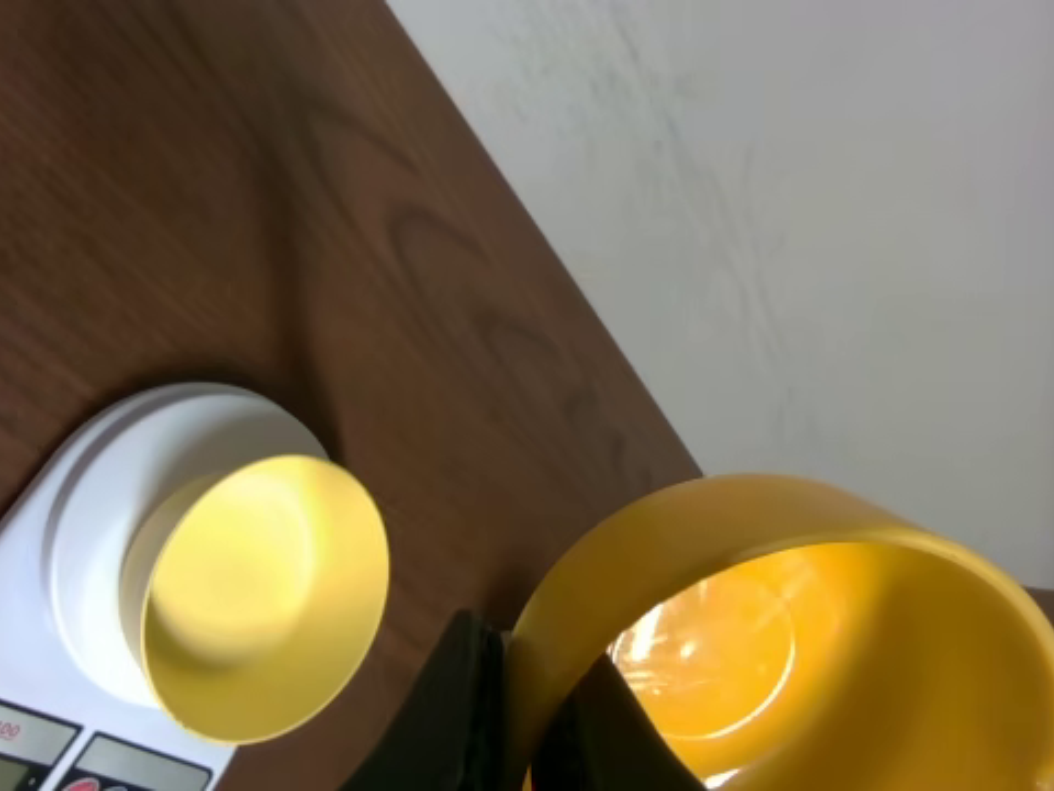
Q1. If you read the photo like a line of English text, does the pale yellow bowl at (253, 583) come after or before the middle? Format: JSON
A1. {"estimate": "before"}

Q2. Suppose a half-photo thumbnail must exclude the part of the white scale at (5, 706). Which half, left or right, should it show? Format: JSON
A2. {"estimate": "right"}

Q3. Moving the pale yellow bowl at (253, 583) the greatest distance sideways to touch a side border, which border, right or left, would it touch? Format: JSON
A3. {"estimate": "right"}

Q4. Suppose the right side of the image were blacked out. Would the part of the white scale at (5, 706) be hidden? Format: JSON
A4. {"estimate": "no"}

